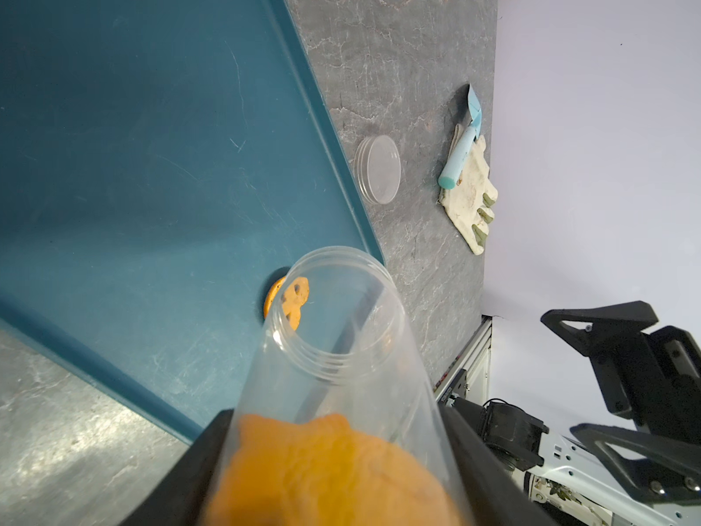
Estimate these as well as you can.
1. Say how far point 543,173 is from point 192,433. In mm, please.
Approximately 734 mm.
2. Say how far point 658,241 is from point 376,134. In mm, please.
Approximately 612 mm.
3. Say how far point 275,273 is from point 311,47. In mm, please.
Approximately 167 mm.
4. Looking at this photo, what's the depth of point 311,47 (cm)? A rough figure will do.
Looks like 23 cm.
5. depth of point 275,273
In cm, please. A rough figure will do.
Depth: 22 cm.
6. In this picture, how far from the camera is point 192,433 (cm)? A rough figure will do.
I'd say 18 cm.
